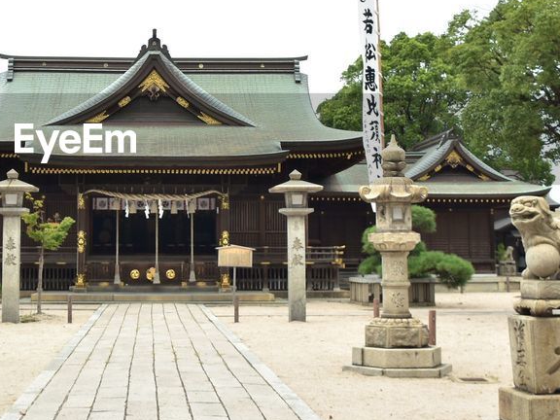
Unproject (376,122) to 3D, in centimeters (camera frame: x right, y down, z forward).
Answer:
(255, -234, 2269)

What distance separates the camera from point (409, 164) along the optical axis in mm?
36646

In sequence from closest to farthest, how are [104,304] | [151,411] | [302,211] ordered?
1. [151,411]
2. [302,211]
3. [104,304]

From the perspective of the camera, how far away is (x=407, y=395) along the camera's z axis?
411 inches

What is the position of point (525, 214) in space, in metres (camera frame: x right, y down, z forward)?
(2.06, 0.02, 7.45)

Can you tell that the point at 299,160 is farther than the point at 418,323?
Yes

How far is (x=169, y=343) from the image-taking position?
14.5 m

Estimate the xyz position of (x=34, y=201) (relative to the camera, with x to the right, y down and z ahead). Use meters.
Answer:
(-7.34, -0.22, 24.37)

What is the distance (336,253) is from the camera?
93.9 feet

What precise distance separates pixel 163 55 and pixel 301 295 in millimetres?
12829

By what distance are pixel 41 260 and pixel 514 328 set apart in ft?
57.4

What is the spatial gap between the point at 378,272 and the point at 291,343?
428 inches

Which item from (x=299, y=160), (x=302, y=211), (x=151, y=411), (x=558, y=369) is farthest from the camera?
(x=299, y=160)

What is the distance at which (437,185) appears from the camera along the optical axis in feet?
112

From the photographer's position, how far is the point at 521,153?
2264 cm

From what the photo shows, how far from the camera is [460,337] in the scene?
17034mm

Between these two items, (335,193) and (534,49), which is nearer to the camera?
(534,49)

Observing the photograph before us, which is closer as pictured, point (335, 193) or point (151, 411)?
point (151, 411)

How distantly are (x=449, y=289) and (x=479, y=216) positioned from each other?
16.8 ft

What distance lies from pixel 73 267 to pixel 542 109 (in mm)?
14939

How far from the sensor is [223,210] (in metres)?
27.9

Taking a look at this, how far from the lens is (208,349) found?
45.3ft

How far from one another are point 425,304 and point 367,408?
15.7 meters
